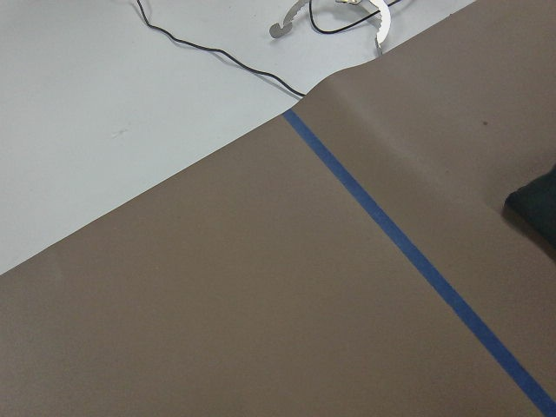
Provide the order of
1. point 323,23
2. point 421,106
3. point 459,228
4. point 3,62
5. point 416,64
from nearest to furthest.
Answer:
point 459,228
point 421,106
point 416,64
point 323,23
point 3,62

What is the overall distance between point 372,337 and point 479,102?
0.22 metres

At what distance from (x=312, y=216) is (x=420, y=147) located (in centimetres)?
10.6

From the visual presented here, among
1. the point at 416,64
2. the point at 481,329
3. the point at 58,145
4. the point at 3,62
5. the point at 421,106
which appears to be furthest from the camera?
the point at 3,62

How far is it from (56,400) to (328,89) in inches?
12.81

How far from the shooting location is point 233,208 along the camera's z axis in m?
0.33

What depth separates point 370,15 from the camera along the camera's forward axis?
56.6 cm

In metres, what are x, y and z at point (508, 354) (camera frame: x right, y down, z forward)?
(0.141, 0.088, 0.247)

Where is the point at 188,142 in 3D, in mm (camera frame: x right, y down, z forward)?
(-113, -85, 506)

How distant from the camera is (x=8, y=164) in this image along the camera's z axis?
0.53 metres

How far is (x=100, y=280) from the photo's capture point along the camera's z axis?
318 mm

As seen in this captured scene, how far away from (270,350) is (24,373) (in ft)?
0.60

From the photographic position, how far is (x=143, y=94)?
0.56m

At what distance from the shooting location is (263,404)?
0.26 m

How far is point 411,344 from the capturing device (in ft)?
0.85

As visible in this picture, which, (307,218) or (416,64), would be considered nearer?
(307,218)

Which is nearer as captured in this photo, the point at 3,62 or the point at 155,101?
the point at 155,101

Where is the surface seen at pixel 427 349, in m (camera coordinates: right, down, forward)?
(0.095, 0.088, 0.256)

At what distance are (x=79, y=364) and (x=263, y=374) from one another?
13.5 cm

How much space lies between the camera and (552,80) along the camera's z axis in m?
0.34

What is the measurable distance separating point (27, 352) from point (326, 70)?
0.45 metres

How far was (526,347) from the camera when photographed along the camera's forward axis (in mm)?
247

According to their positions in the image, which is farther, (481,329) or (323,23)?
(323,23)
